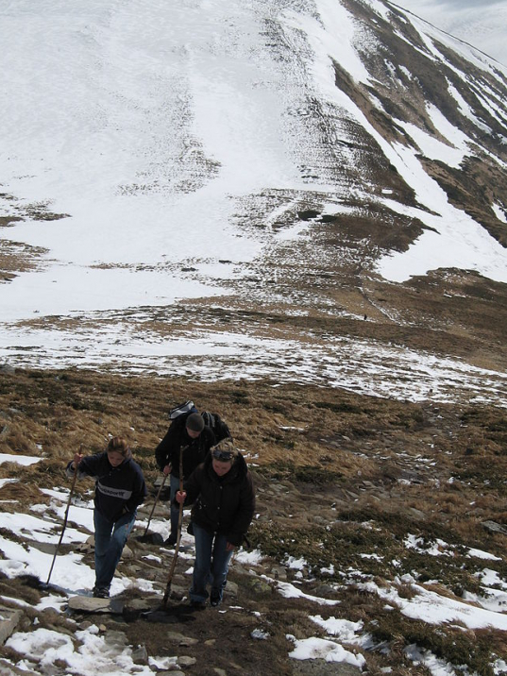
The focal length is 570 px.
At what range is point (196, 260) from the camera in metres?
53.8

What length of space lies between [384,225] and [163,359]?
53101 mm

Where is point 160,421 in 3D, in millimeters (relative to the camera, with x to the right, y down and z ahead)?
(-2586, 2334, 15787)

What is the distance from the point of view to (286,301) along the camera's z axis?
44.7 metres

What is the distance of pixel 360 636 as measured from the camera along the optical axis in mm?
7158

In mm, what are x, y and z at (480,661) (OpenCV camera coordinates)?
(2627, 3747, 6487)

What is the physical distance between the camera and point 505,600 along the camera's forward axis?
8725 mm

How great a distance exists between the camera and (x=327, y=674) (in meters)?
6.31

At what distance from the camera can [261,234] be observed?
6317cm

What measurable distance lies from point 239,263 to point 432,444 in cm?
3781

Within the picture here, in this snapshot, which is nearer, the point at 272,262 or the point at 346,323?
the point at 346,323

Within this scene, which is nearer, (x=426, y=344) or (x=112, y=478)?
(x=112, y=478)

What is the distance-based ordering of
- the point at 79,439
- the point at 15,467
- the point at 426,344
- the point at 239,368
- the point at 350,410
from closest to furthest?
the point at 15,467 < the point at 79,439 < the point at 350,410 < the point at 239,368 < the point at 426,344

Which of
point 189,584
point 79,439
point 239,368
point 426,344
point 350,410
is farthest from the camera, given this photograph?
point 426,344

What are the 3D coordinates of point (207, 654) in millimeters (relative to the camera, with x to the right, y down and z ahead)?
(-529, 3618, 6364)

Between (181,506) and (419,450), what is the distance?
11544mm

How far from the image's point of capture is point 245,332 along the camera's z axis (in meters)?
33.4

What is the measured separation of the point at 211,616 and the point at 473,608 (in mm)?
3857

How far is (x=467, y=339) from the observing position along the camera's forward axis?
40.9 meters

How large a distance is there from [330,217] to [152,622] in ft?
219

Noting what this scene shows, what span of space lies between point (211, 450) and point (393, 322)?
121 feet

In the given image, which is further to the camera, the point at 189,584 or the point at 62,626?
the point at 189,584

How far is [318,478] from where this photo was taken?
13.6m
